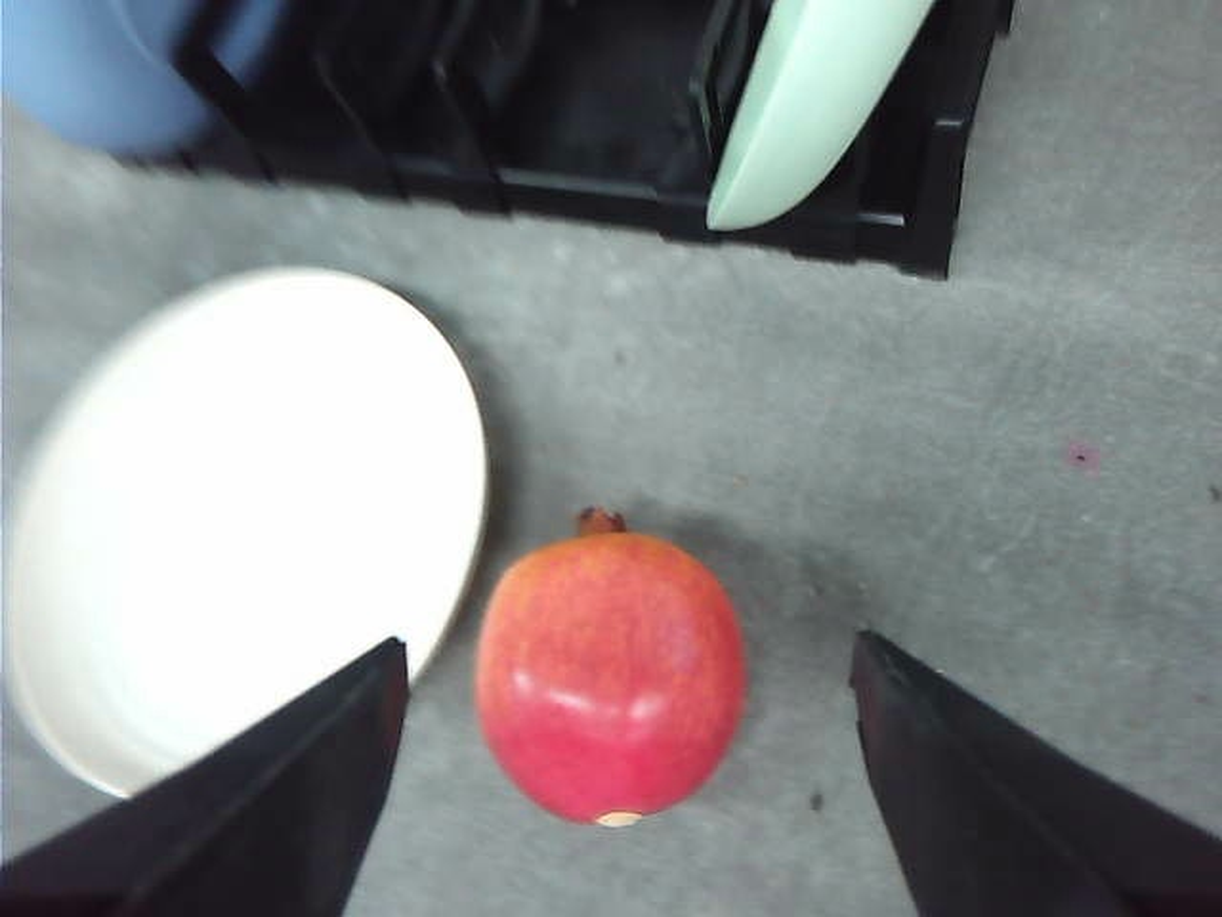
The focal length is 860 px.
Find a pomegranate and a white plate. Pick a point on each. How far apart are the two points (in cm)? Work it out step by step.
Pomegranate: pixel (608, 667), depth ≈ 21.5 cm
White plate: pixel (252, 495), depth ≈ 34.8 cm
Gap in the image plane ≈ 15.0 cm
Depth gap = 34.8 - 21.5 = 13.3 cm
Total distance = sqrt(gap in the image plane^2 + depth gap^2) = sqrt(15.0^2 + 13.3^2) = 20.0 cm
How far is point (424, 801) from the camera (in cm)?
29.1
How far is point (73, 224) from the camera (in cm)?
43.5
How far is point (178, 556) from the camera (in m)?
0.348
